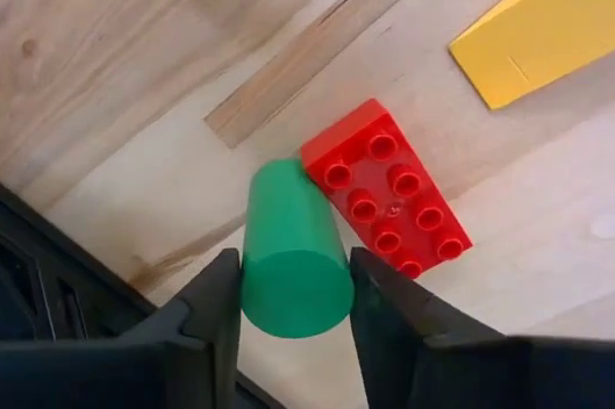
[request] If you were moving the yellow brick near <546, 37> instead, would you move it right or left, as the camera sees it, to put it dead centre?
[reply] left
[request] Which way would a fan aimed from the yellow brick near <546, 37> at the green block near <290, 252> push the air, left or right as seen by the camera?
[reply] left
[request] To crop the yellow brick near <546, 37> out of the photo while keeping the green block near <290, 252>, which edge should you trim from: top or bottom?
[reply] top
